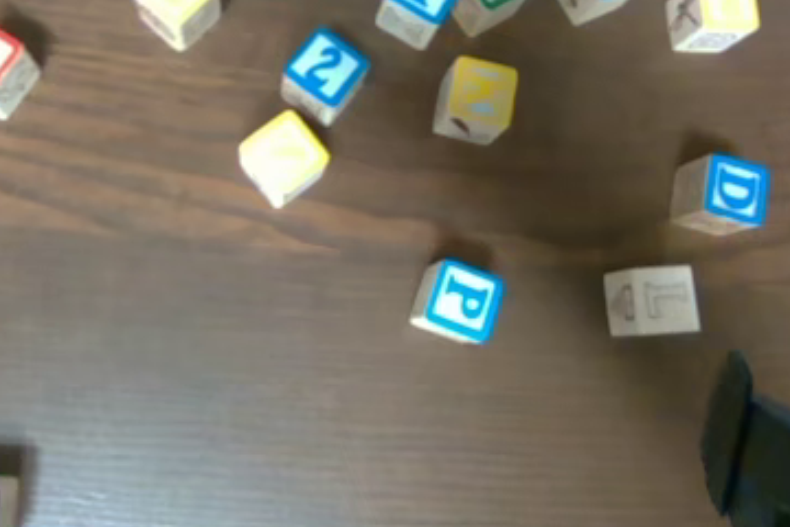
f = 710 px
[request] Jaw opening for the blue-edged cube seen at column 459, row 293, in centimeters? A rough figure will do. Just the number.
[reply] 4
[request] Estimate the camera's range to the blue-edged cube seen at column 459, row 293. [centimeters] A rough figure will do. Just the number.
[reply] 32
